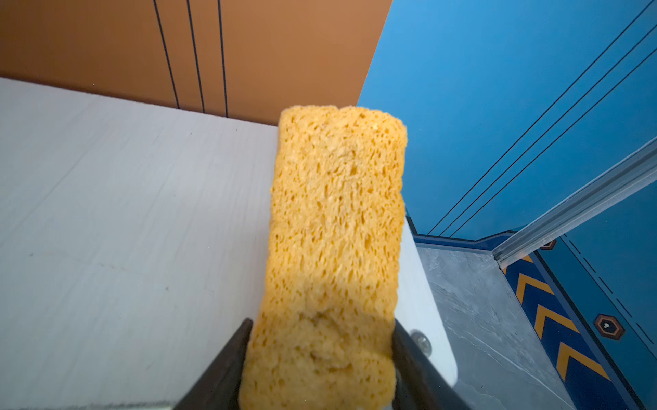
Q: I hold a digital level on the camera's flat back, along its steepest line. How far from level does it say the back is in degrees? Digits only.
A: 43
